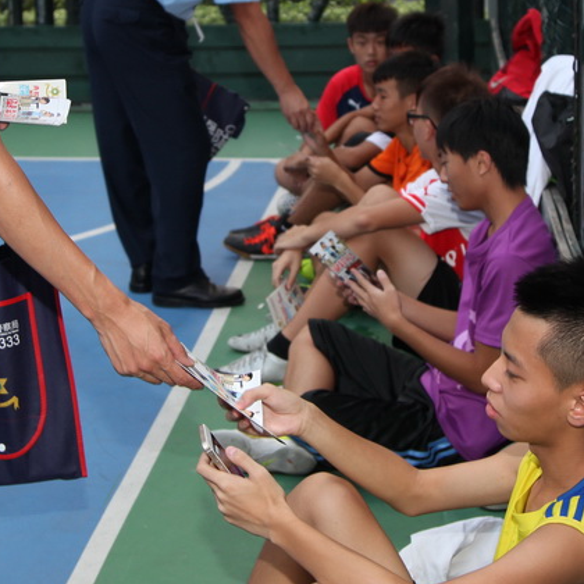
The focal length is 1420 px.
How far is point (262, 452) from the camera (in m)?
4.297
